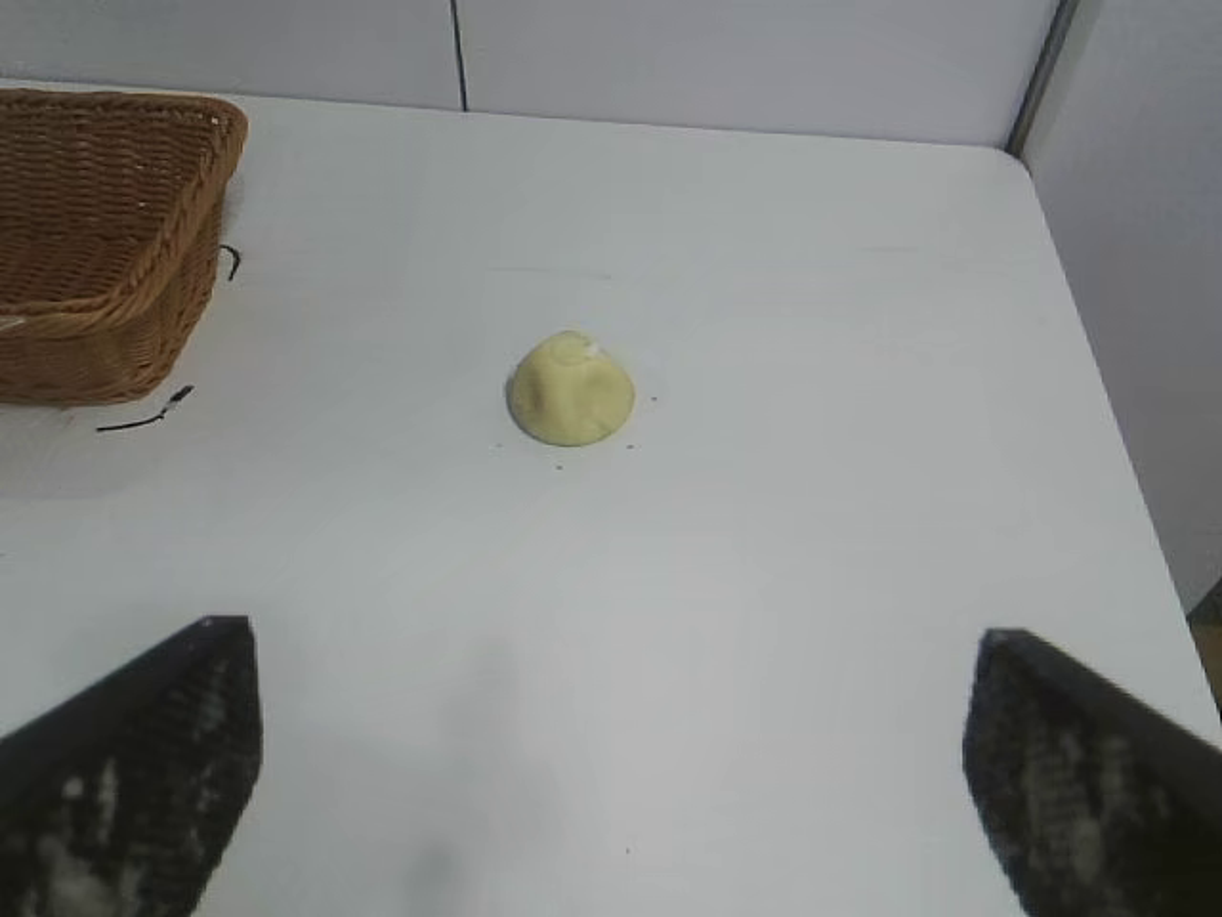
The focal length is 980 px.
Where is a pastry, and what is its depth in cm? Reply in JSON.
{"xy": [568, 388], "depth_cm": 46.1}
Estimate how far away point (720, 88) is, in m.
0.677
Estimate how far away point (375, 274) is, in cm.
57.2
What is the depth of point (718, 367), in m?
0.521
